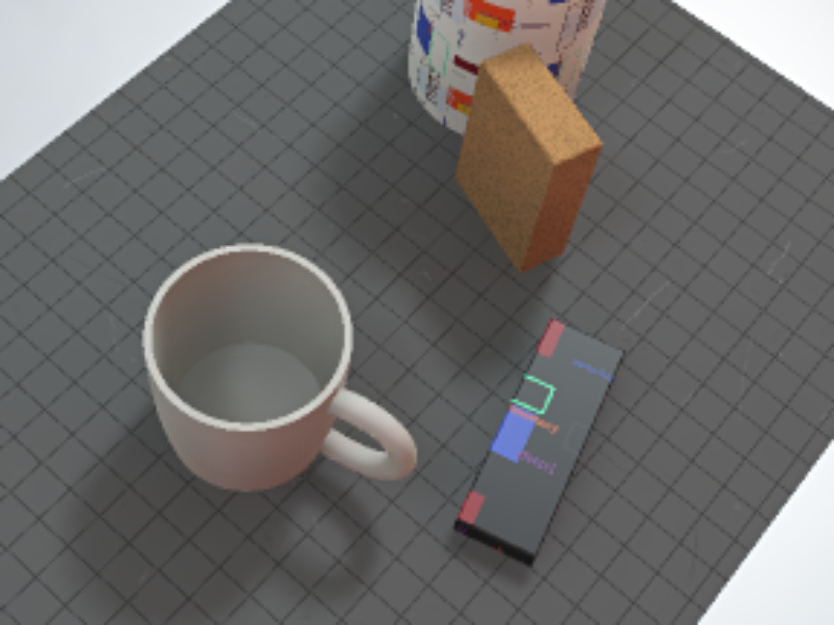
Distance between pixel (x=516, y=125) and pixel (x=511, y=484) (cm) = 13 centimeters
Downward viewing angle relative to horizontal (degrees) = 62 degrees
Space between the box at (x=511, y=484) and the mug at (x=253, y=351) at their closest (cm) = 3 centimeters
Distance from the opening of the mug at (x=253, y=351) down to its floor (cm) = 7 centimeters
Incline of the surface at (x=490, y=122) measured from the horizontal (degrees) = 90 degrees
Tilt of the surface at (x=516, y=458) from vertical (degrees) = 90 degrees
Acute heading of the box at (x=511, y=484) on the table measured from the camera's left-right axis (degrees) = 65 degrees
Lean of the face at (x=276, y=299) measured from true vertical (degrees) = 3 degrees
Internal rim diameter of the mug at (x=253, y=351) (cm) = 7 centimeters
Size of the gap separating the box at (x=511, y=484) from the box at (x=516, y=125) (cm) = 3 centimeters
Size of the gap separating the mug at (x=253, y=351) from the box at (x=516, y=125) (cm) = 9 centimeters
